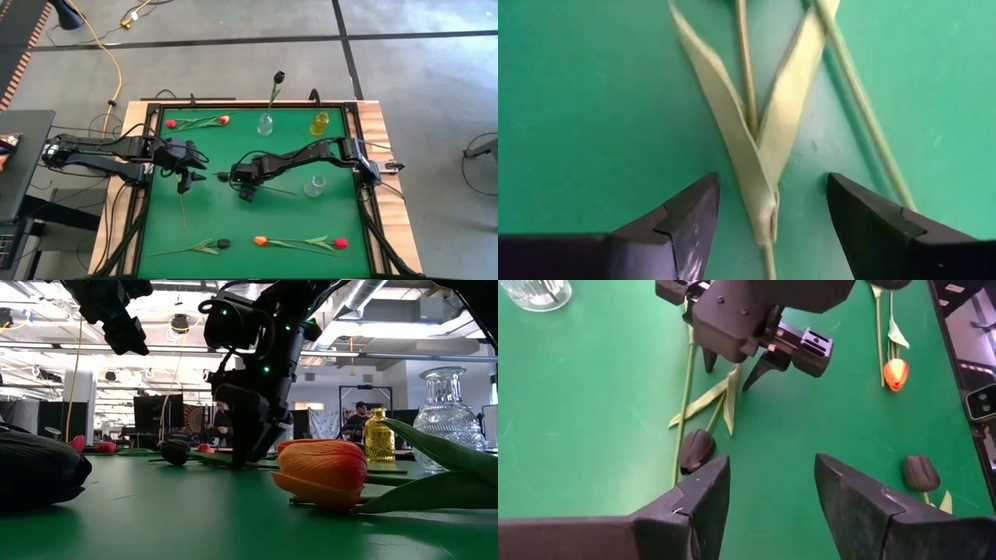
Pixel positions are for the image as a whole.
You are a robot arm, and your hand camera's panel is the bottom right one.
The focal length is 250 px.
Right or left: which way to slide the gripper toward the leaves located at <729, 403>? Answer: Should be left.
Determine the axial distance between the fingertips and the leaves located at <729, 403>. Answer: Roughly 194 millimeters.
